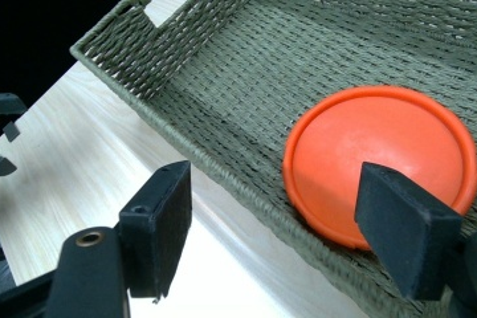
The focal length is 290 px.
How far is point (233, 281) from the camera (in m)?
0.258
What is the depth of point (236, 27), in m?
0.394
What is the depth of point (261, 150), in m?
0.300
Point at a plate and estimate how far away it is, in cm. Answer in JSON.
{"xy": [375, 150], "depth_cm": 24.4}
